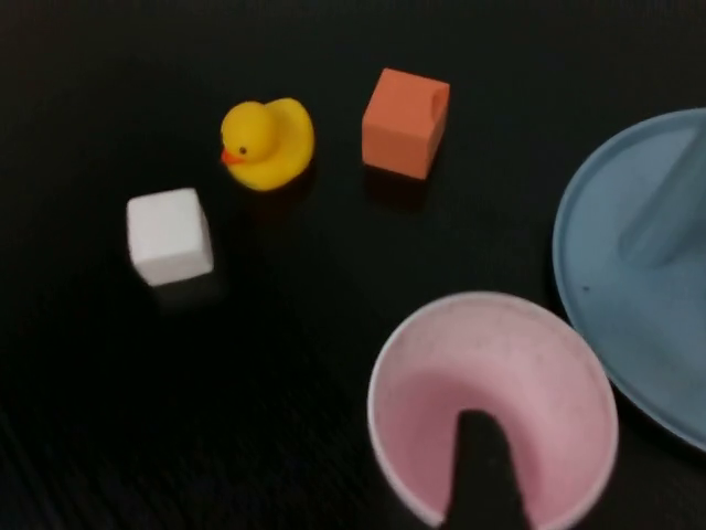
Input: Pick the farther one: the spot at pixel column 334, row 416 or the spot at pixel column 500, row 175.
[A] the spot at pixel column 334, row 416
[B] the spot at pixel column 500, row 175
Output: B
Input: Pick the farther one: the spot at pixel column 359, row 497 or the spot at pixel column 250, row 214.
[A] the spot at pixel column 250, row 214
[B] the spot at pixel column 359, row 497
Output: A
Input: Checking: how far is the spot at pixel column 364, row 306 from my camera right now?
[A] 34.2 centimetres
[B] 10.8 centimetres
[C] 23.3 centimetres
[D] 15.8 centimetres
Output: A
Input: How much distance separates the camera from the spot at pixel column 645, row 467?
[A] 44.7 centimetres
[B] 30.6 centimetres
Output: B
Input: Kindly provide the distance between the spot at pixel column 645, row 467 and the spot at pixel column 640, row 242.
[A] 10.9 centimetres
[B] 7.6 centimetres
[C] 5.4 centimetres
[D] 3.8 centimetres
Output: A
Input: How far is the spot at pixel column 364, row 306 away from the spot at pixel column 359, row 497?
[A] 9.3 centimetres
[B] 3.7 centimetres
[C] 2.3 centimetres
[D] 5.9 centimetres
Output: A
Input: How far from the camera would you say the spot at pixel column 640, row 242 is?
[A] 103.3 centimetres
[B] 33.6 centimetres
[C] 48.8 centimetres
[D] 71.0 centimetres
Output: B
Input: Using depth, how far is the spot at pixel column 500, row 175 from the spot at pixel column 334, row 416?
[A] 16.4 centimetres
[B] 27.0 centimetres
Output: A
